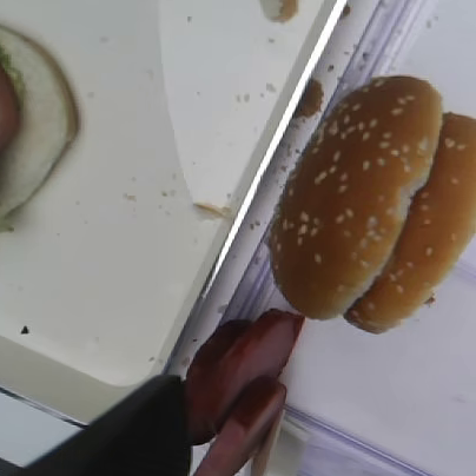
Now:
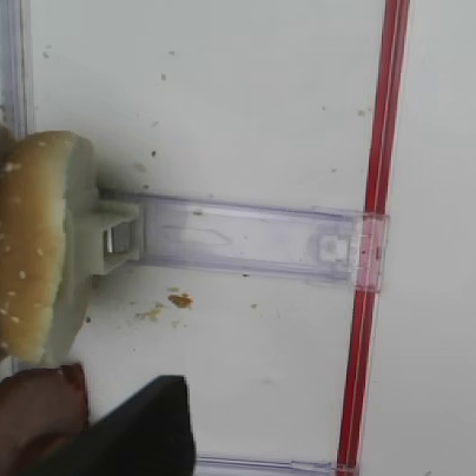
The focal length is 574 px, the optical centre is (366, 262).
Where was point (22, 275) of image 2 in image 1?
[428, 252]
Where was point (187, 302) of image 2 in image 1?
[430, 300]
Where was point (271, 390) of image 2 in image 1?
[464, 410]
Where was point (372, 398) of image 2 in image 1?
out of view
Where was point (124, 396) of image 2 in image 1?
[327, 362]
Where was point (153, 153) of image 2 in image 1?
out of view
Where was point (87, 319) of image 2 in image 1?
hidden
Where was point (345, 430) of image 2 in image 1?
out of view
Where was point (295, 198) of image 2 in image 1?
out of view
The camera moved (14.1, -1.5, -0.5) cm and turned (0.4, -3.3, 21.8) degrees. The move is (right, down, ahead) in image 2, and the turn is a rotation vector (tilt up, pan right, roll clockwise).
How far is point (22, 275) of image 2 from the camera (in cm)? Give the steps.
In image 1: (428, 252)
Lens distortion: small
Without the rotation = (428, 252) rotated by (-0.4, 3.3, -21.8) degrees = (453, 227)
Parallax in x = 453 - 22 = 431 px
Pixels from centre = 453 - 366 = 87 px
Depth = (focal length × move right - pixels from centre × move ahead) / parallax = (574 × 14.1 - 87 × (-0.5)) / 431 = (8093.4 - (-43.5)) / 431 = 8136.9 / 431 = 18.9 cm
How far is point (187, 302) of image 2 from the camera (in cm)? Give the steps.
In image 1: (430, 300)
Lens distortion: small
Without the rotation = (430, 300) rotated by (-0.4, 3.3, -21.8) degrees = (473, 271)
Parallax in x = 473 - 187 = 286 px
Pixels from centre = 473 - 366 = 107 px
Depth = (focal length × move right - pixels from centre × move ahead) / parallax = (574 × 14.1 - 107 × (-0.5)) / 286 = (8093.4 - (-53.5)) / 286 = 8146.9 / 286 = 28.5 cm
